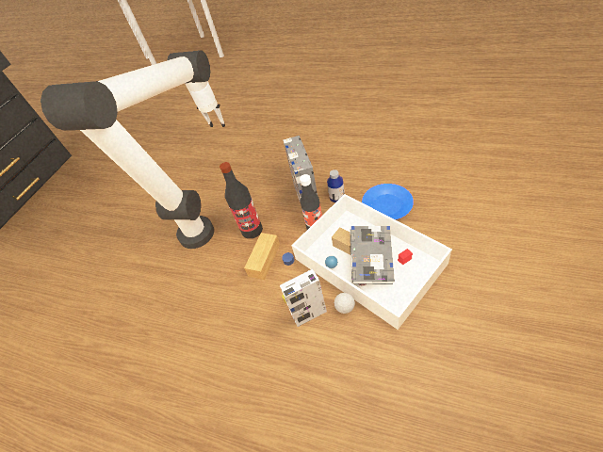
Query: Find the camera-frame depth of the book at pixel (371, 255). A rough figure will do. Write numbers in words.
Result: One hundred seven centimetres.
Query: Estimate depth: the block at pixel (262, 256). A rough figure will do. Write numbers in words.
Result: One hundred fourteen centimetres.
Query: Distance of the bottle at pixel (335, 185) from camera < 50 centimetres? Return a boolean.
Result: False
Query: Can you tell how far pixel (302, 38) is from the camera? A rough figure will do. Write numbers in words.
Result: Two hundred eighteen centimetres.
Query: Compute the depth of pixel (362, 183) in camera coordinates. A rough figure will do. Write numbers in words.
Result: One hundred thirty-four centimetres.
